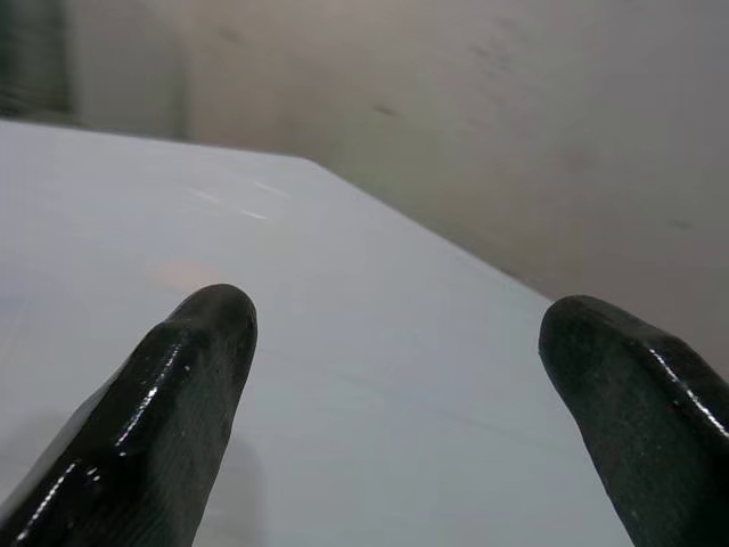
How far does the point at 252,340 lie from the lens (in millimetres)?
98

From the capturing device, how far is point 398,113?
93.3 centimetres

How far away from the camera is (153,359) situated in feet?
0.221

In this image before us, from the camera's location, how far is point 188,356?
0.069 m

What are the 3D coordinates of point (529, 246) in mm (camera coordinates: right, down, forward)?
(275, -43, 822)

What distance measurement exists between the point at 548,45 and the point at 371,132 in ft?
1.204

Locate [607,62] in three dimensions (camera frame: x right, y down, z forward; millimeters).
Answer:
(391, -349, 776)

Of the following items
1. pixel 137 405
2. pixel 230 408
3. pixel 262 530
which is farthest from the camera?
pixel 262 530

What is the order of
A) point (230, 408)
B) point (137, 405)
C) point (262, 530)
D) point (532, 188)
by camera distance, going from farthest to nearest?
point (532, 188) → point (262, 530) → point (230, 408) → point (137, 405)

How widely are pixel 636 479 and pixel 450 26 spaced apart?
920mm

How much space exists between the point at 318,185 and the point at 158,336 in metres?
0.636

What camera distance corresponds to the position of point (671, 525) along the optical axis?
0.217 ft

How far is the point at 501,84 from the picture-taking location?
2.677ft

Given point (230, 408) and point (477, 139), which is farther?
point (477, 139)

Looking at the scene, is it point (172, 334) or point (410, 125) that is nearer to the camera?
point (172, 334)

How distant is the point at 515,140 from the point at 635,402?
810 millimetres

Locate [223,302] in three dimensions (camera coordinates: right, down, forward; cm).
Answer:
(-2.9, 0.6, 9.1)

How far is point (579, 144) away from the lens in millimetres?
790

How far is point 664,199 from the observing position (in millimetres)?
782

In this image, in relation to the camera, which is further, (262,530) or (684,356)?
(262,530)

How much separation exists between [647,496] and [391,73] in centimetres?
96.7

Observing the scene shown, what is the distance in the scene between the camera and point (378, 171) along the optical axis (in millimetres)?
976
